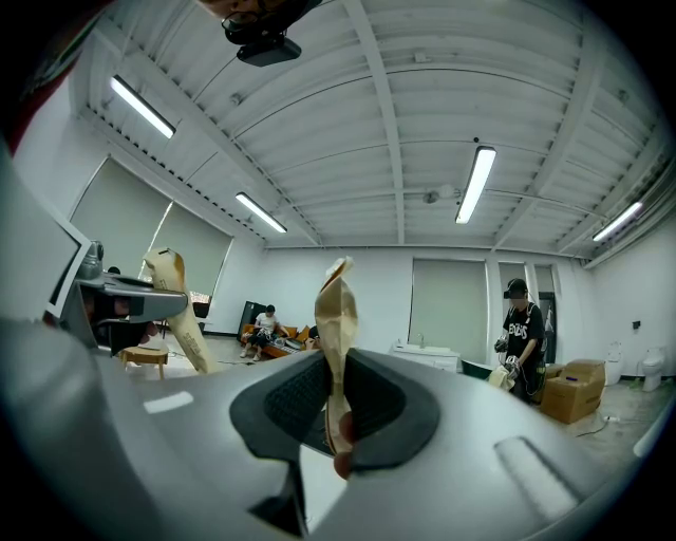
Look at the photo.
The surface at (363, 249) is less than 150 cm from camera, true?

No.

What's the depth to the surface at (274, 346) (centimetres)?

~267 cm.

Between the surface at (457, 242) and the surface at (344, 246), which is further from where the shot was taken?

The surface at (344, 246).

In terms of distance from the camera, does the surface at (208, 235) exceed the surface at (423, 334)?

Yes.

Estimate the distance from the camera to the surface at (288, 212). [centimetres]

~270 cm.

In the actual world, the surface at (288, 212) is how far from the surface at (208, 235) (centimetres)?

~219 cm.

